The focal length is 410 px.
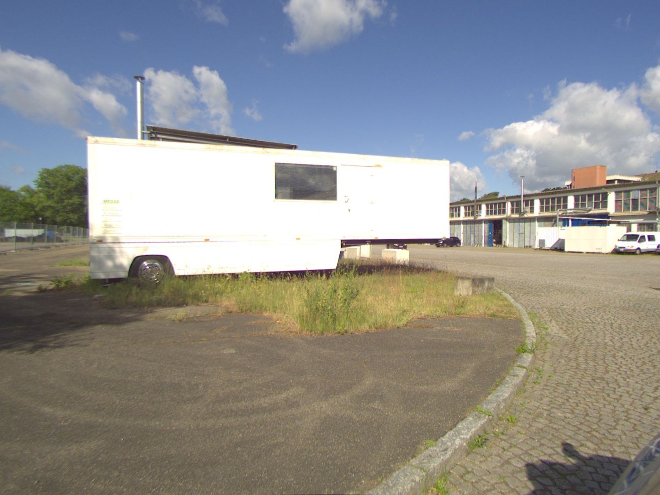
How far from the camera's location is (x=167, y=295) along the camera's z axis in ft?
28.4

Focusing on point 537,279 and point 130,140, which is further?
point 537,279

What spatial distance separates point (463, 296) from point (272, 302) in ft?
13.7

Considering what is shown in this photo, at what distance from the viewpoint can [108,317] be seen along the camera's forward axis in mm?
7113

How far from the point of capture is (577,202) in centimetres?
5116

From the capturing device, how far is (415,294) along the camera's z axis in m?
9.37

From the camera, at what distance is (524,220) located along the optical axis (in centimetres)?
5819

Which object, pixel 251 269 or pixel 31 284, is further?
pixel 31 284

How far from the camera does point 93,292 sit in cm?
971

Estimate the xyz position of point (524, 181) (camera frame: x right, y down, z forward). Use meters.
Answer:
(27.13, -8.82, 56.97)

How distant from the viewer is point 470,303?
8.28 metres

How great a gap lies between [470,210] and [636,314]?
62705mm

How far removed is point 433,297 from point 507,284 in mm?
5956

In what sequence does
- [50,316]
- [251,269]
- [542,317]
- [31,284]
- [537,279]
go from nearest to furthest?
[50,316] → [542,317] → [251,269] → [31,284] → [537,279]

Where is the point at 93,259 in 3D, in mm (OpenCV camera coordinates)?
(-5616, 264, 9751)

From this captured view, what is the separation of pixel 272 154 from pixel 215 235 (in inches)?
103

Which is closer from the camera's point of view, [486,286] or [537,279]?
[486,286]

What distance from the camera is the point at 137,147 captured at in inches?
396

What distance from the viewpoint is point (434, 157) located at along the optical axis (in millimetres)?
12891

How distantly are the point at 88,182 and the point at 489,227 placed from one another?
205ft

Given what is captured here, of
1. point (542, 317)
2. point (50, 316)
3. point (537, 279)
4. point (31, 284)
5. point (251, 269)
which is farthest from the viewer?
point (537, 279)

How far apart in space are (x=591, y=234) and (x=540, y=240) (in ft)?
28.6

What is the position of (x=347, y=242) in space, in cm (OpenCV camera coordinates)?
(58, -14, 1303)
